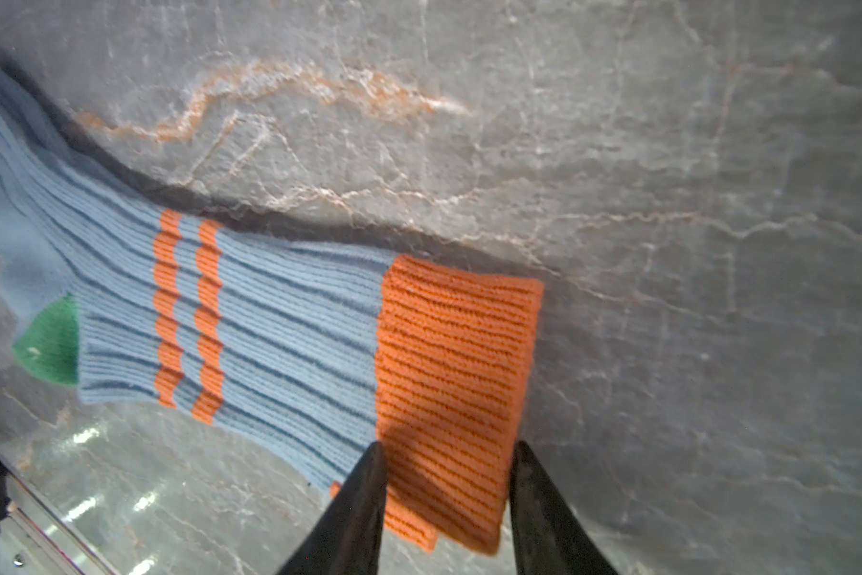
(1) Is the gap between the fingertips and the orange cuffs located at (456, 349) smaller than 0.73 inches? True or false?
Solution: False.
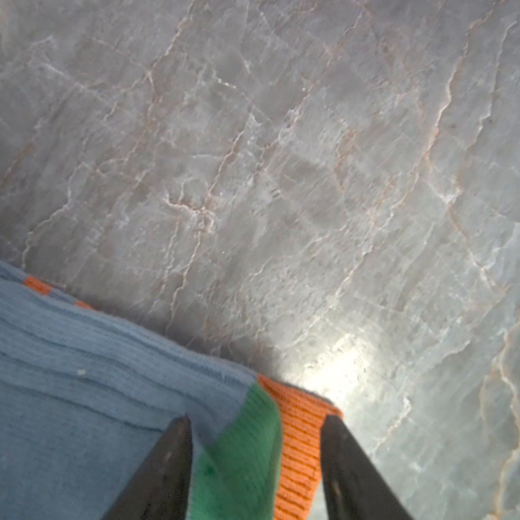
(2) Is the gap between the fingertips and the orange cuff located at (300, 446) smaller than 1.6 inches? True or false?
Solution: True.
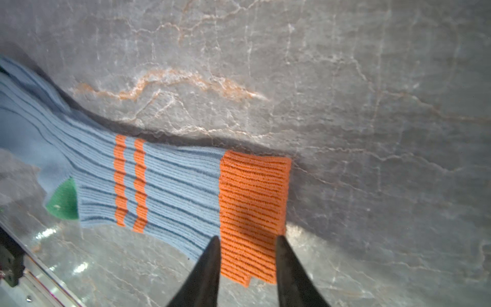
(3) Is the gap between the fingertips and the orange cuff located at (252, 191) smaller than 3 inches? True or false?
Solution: True.
